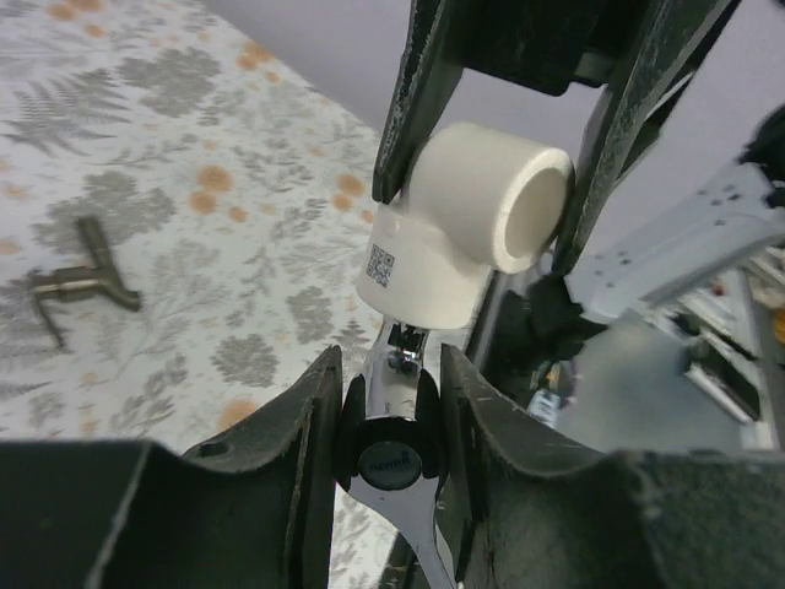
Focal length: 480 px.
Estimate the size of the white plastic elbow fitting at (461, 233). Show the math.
Physical size ≈ 5.9 cm
Edges: (427, 328), (498, 132)
Size in the image = √((498 − 427)² + (328 − 132)²) = 208 px
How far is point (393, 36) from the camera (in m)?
0.705
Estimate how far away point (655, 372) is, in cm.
77.8
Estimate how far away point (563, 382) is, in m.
0.650
